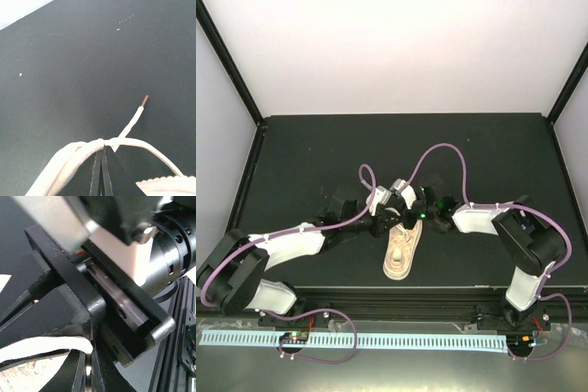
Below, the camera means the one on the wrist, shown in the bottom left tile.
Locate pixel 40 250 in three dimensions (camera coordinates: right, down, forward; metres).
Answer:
(-0.032, -0.024, 0.088)

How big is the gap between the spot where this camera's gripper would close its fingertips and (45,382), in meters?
0.063

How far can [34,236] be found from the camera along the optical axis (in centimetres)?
9.1

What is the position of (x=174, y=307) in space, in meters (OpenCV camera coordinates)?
(0.220, 0.038, 0.476)

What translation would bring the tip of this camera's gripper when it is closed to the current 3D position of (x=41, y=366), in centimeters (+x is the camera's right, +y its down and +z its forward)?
(-4.2, 2.8, 3.6)

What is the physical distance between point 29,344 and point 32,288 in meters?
0.028

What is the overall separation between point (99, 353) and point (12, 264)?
0.662 ft

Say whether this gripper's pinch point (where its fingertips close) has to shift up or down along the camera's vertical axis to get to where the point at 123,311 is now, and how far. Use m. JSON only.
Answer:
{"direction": "up", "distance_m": 0.026}

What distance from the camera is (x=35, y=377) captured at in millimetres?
126

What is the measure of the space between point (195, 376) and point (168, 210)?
361mm

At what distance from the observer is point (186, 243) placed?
0.344ft

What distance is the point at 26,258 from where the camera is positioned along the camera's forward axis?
0.084 m

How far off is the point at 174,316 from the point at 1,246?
16.79 inches

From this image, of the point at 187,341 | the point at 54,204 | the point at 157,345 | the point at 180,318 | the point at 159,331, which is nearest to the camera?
the point at 54,204

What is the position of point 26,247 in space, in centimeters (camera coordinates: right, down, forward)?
(-11.4, -7.5, 25.0)

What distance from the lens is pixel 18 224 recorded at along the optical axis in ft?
0.857

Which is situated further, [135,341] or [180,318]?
[180,318]

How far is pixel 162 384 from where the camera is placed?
28.9 cm

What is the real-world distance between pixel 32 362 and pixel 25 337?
74 millimetres

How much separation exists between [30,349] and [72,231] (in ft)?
0.183

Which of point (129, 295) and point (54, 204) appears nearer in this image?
point (54, 204)

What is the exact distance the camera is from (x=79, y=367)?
61 mm

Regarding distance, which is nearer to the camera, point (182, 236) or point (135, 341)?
point (135, 341)

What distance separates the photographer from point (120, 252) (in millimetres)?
69

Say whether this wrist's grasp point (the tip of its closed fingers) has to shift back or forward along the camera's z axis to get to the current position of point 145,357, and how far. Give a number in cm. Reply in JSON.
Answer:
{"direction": "forward", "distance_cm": 19.8}

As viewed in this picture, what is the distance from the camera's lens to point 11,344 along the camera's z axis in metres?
0.071

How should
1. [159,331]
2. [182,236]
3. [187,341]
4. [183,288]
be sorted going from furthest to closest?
1. [183,288]
2. [187,341]
3. [182,236]
4. [159,331]
